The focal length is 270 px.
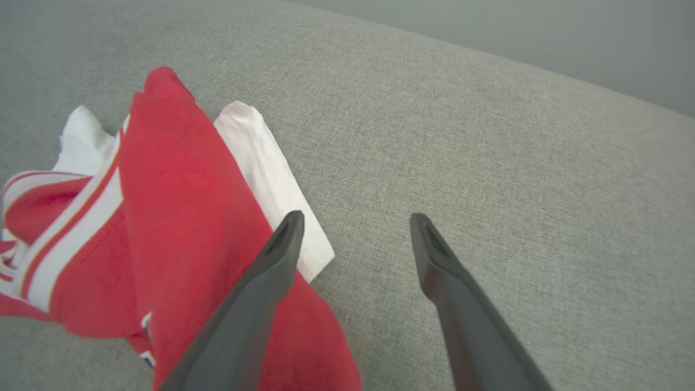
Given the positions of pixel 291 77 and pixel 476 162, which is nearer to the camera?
pixel 476 162

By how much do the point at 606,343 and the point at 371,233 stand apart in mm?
138

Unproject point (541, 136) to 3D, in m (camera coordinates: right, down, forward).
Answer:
(0.141, -0.041, 0.188)

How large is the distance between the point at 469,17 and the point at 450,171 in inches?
12.40

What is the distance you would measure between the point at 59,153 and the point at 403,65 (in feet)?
0.833

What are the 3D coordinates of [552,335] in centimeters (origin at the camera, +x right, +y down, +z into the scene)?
(10.8, 7.4, 13.4)

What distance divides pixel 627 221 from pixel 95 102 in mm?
375

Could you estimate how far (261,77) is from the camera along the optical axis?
0.652 feet

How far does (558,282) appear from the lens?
145 mm

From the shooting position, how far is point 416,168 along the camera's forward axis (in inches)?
6.65

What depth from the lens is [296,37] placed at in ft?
0.726

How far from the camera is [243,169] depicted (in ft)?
0.513

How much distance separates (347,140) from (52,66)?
0.259 meters

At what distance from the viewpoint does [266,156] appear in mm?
160

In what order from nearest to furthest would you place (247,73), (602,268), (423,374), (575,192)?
(423,374) < (602,268) < (575,192) < (247,73)

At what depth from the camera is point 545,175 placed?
17.3 cm

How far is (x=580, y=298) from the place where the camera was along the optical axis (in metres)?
0.142

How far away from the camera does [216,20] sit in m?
0.232

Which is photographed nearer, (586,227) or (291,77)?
(586,227)

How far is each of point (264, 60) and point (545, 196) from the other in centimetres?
22.2

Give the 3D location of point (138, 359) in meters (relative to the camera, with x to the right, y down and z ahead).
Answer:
(-0.103, 0.083, 0.128)

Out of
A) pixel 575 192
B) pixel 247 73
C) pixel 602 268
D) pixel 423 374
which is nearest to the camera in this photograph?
pixel 423 374
